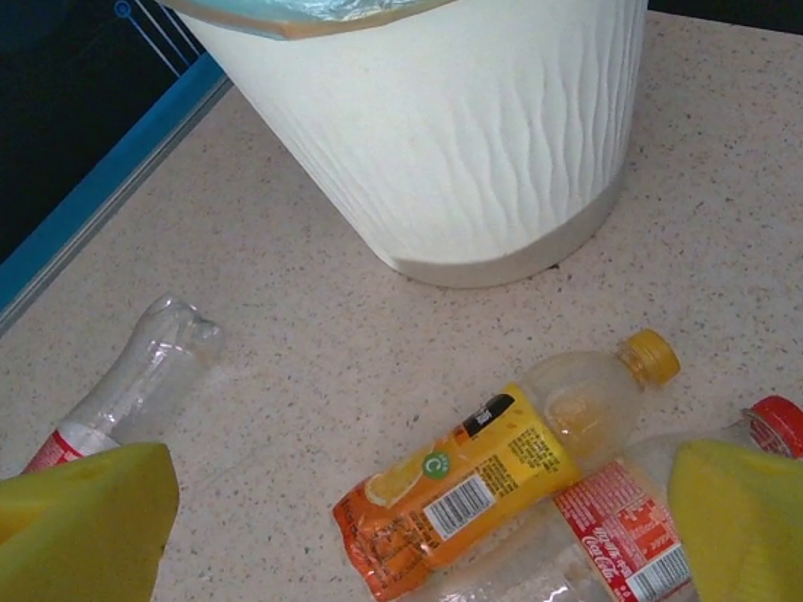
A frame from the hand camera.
Query: In the camera's image, would moving the red-label bottle at 629,546 straight to the right head it toward the orange-label bottle at 496,479?
Result: no
Query: Hit the red-label bottle at 629,546 from its right side, as seen in the image: would it move toward the picture's middle?
Result: yes
